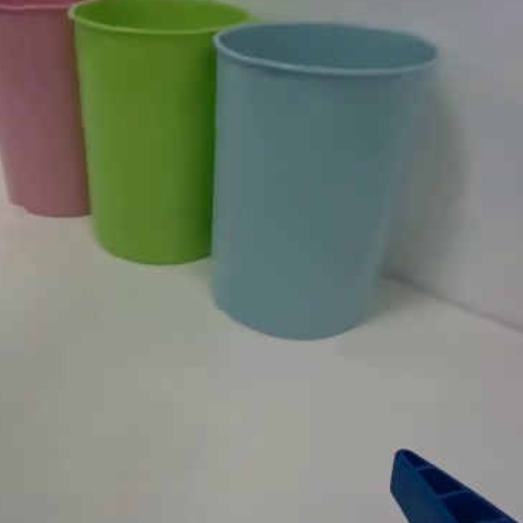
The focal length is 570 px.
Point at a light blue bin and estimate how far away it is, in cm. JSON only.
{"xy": [312, 156], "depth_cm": 38.2}
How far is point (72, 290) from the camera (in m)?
0.535
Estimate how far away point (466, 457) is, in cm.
38.3
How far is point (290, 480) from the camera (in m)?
0.367
